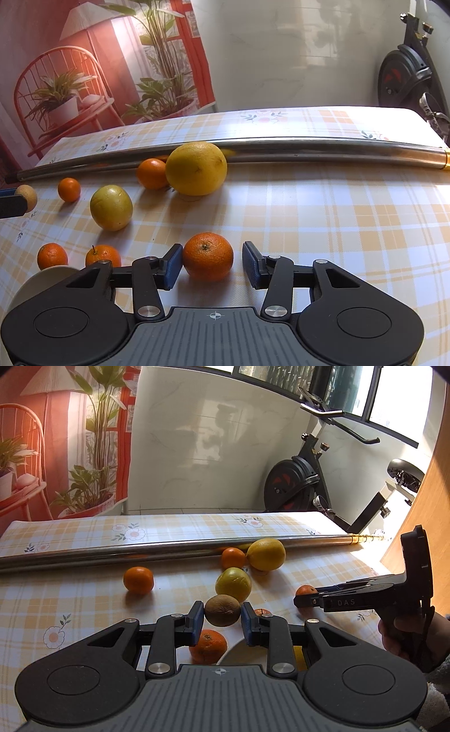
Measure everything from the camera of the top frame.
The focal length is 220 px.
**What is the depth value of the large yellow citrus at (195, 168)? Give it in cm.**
19.0

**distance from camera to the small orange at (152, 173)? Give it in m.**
0.227

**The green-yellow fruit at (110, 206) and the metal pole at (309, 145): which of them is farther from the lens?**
metal pole

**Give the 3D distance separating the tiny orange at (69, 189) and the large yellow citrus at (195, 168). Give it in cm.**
20.2

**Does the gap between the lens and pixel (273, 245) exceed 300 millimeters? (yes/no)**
No.

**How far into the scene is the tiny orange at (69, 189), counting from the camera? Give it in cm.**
24.8

